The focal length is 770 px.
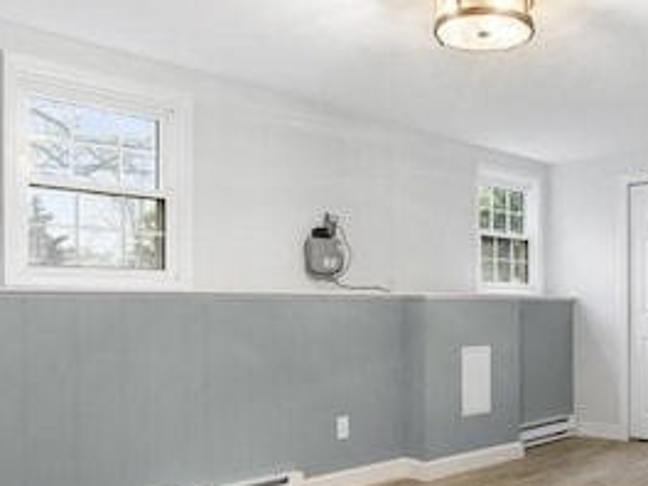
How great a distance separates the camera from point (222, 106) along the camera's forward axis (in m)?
4.68

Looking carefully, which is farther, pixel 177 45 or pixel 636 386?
pixel 636 386

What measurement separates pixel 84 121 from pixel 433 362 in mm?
2445

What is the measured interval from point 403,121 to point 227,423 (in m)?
2.43

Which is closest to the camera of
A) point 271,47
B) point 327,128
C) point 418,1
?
point 418,1

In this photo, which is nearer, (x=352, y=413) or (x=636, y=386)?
(x=352, y=413)

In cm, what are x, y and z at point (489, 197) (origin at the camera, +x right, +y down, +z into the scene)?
(140, -38, 643)

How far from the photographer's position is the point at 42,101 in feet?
13.5

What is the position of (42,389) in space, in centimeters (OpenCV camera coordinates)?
(-121, 66, 372)

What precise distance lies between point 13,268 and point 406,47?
6.93 feet

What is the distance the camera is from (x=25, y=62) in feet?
13.1

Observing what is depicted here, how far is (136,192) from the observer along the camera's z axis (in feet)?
14.2

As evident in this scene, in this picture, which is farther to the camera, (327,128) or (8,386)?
(327,128)

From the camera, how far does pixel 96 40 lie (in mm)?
4158

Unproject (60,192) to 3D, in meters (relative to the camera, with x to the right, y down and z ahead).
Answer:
(-1.23, -0.22, 4.15)

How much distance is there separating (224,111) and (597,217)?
133 inches

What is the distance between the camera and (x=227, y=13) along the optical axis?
3.71 m

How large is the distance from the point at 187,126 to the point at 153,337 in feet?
3.90

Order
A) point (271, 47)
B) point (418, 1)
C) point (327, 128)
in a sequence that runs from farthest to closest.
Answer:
point (327, 128)
point (271, 47)
point (418, 1)

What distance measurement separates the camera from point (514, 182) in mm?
6549

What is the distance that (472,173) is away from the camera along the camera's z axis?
607 cm

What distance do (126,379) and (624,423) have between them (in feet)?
13.5

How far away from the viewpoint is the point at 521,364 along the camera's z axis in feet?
19.3
